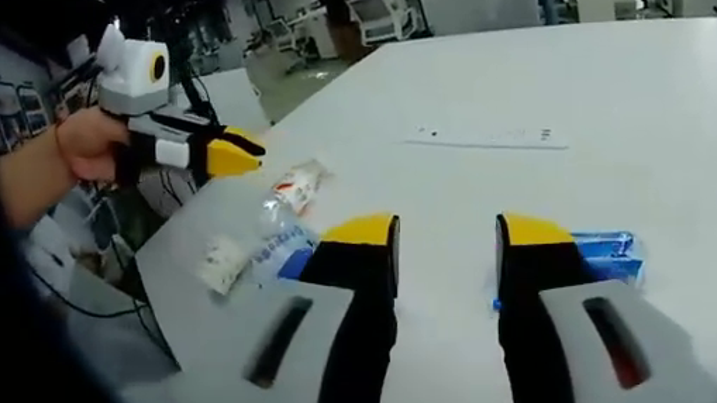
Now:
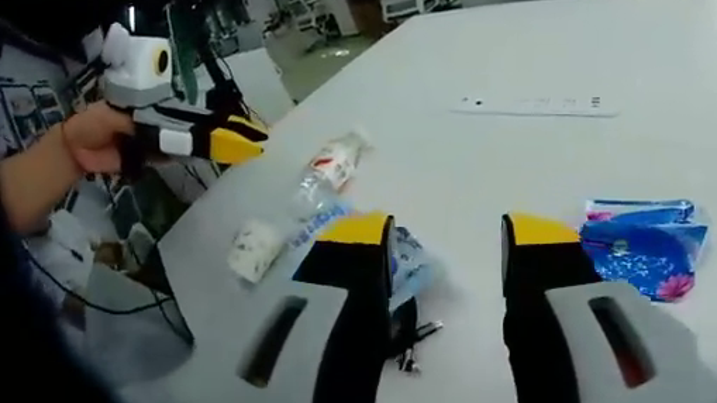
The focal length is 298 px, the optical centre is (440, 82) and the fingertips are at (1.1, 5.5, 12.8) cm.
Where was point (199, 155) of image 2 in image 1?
[192, 168]
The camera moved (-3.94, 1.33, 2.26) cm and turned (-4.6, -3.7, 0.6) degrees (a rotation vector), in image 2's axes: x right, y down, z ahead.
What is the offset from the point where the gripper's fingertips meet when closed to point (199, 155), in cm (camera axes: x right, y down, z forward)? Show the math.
Match in image 1: (192, 168)
Lens distortion: too large to triangulate
Depth ~ 18.7 cm
Right of the camera ~ -20.7 cm
Down from the camera ~ 6.3 cm
From the fingertips = (right, down, depth) - fingertips = (-20.7, 6.3, 18.7) - (1.1, 5.5, 12.8) = (-21.8, 0.8, 5.9) cm
Between the fingers? no
